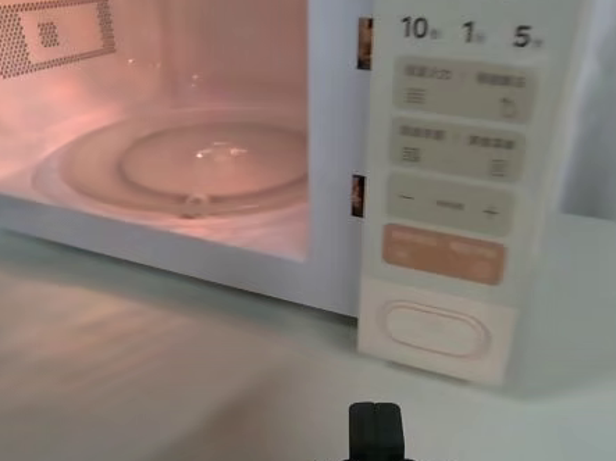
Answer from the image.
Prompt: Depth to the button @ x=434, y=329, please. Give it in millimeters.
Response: Roughly 281 millimeters

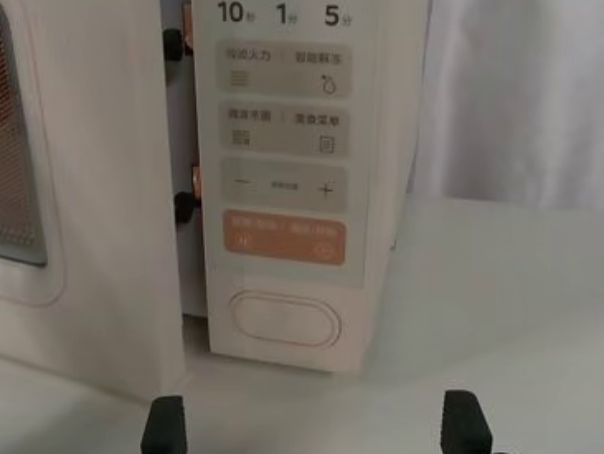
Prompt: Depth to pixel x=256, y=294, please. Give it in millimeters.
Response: Roughly 322 millimeters

